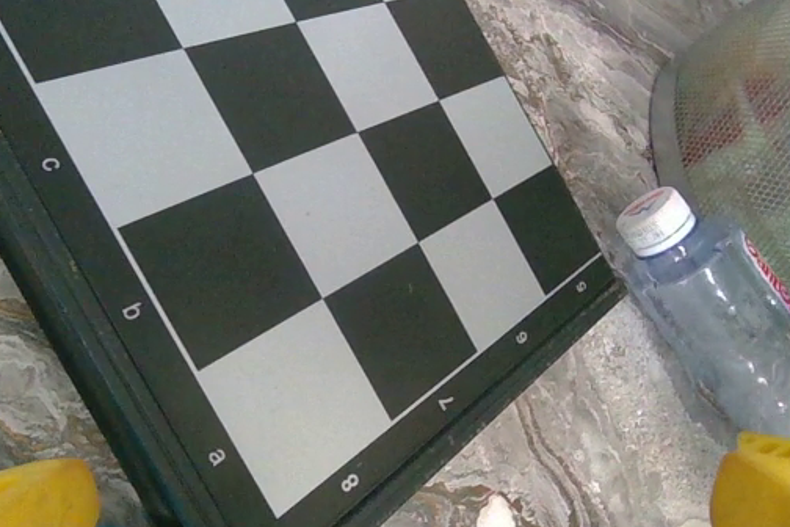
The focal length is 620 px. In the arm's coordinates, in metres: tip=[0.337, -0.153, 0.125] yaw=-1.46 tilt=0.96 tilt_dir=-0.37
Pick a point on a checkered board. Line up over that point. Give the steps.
Checkered board: at (278, 148)
Where the gripper would land: (242, 492)
Gap right in the image: about 0.001 m
Gap up in the image: about 0.093 m
Image right, in the arm's axes = (cos(yaw), sin(yaw)) = (cos(-1.46), sin(-1.46)) = (0.111, -0.994)
Image up, in the arm's axes = (-sin(yaw), cos(yaw)) = (0.994, 0.111)
Move = gap right * image right + gap up * image up = 0.001 * (0.111, -0.994) + 0.093 * (0.994, 0.111) = (0.093, 0.009) m
New position = tip + move = (0.337, -0.153) + (0.093, 0.009) = (0.430, -0.144) m
Distance to move = sqrt(0.093^2 + 0.009^2) = 0.093 m
Lined up before the move (within 0.02 m)? 0.093 >= 0.02, so no
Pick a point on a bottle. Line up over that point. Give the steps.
Bottle: at (737, 330)
Where the gripper would land: (242, 492)
Gap right in the image: about 0.238 m
Gap up in the image: about 0.073 m
Image right, in the arm's axes = (cos(yaw), sin(yaw)) = (cos(-1.46), sin(-1.46)) = (0.111, -0.994)
Image up, in the arm's axes = (-sin(yaw), cos(yaw)) = (0.994, 0.111)
Move = gap right * image right + gap up * image up = 0.238 * (0.111, -0.994) + 0.073 * (0.994, 0.111) = (0.099, -0.228) m
New position = tip + move = (0.337, -0.153) + (0.099, -0.228) = (0.436, -0.381) m
Distance to move = sqrt(0.099^2 + (-0.228)^2) = 0.249 m
Lined up before the move (within 0.02 m)? 0.249 >= 0.02, so no
